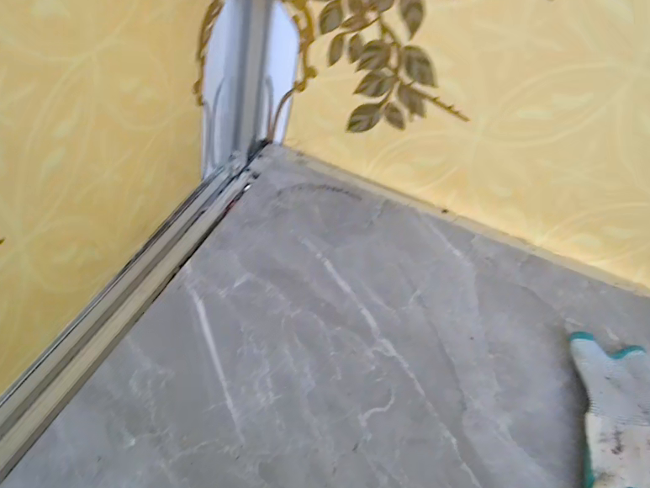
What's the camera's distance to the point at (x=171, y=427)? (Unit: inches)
13.7 inches from the camera.
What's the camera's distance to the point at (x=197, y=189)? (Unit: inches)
22.2 inches from the camera.
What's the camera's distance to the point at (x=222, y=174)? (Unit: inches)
22.7 inches from the camera.
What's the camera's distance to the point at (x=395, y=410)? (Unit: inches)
15.4 inches from the camera.
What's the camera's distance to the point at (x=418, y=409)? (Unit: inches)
15.6 inches from the camera.
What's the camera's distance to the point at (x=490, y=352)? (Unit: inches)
17.6 inches from the camera.
